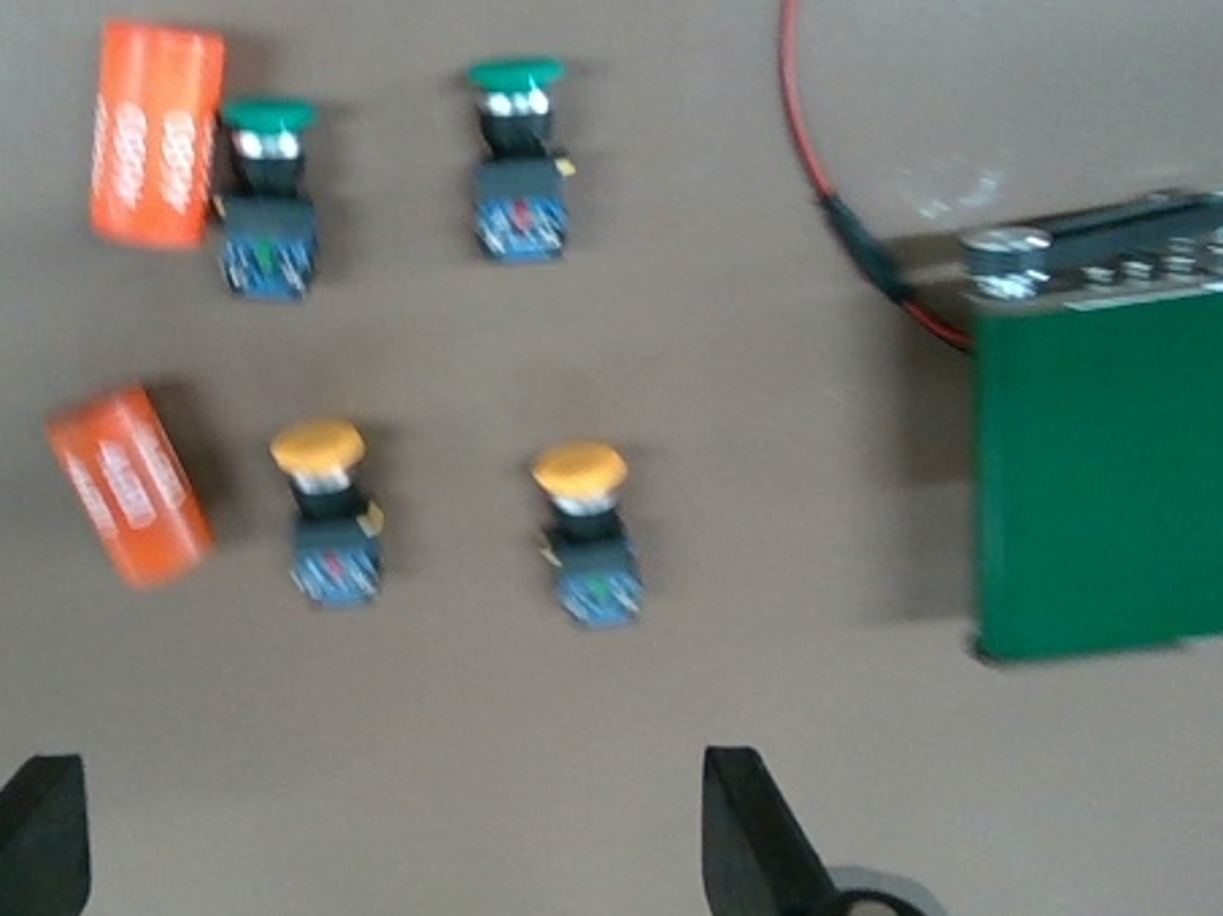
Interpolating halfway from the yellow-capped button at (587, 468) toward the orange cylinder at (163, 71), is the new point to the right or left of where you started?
left
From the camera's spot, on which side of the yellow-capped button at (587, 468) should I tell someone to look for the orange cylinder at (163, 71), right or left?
left
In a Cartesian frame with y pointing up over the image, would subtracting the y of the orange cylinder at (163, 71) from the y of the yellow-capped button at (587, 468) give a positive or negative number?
negative
